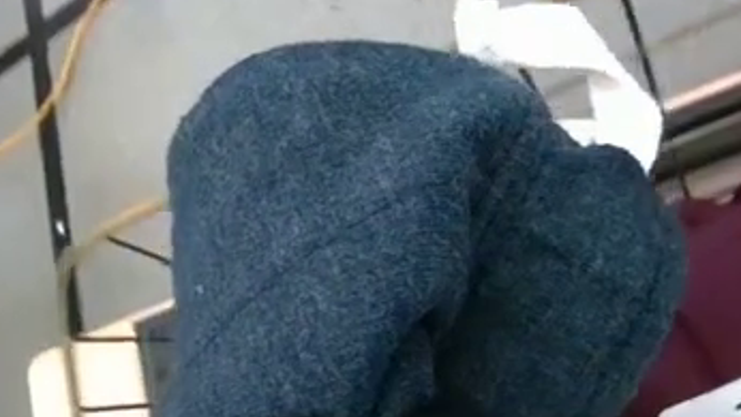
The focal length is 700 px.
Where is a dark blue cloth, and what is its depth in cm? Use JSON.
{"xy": [337, 390], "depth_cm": 8.6}
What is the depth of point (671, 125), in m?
0.24
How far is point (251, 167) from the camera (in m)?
0.10
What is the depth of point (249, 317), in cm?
9.3
